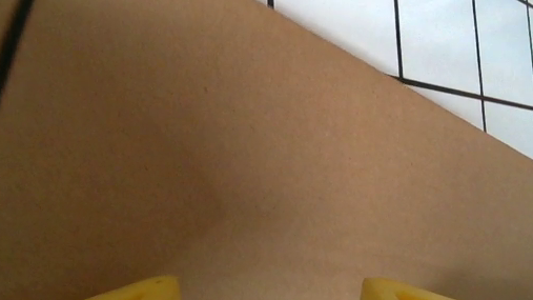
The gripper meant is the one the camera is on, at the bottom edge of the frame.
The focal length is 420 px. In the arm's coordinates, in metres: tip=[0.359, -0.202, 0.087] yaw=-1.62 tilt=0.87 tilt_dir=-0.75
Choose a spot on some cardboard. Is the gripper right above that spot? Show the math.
Cardboard: at (180, 133)
Where the gripper would land: (169, 270)
Gap right in the image ≈ 0.002 m
Gap up in the image ≈ 0.046 m
Image right, in the arm's axes = (cos(yaw), sin(yaw)) = (cos(-1.62), sin(-1.62)) = (-0.049, -0.999)
Image up, in the arm's axes = (-sin(yaw), cos(yaw)) = (0.999, -0.049)
Move = gap right × image right + gap up × image up = 0.002 × (-0.049, -0.999) + 0.046 × (0.999, -0.049) = (0.046, -0.004) m
New position = tip + move = (0.359, -0.202) + (0.046, -0.004) = (0.405, -0.206) m
Distance to move = √(0.046² + (-0.004)²) = 0.046 m
Lined up (within 0.02 m)? 0.046 ≥ 0.02, so no
